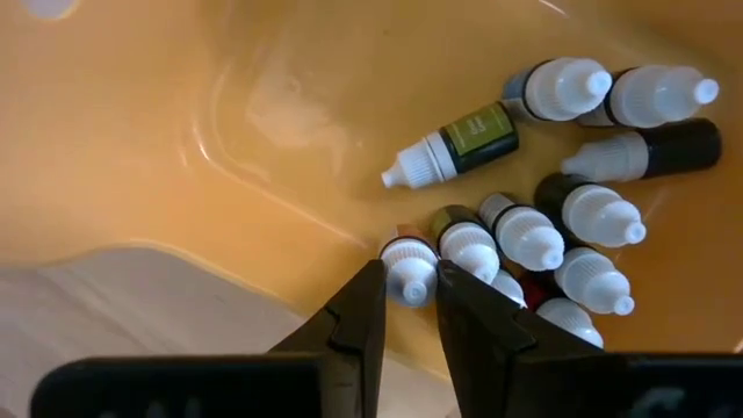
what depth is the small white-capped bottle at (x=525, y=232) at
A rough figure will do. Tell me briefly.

The small white-capped bottle at (x=525, y=232) appears at a camera distance of 11 centimetres.

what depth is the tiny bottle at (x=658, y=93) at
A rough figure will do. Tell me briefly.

The tiny bottle at (x=658, y=93) appears at a camera distance of 10 centimetres.

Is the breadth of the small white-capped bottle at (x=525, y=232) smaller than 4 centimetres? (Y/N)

Y

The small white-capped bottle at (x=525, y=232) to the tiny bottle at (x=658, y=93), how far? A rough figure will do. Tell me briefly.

The small white-capped bottle at (x=525, y=232) and the tiny bottle at (x=658, y=93) are 5 centimetres apart.

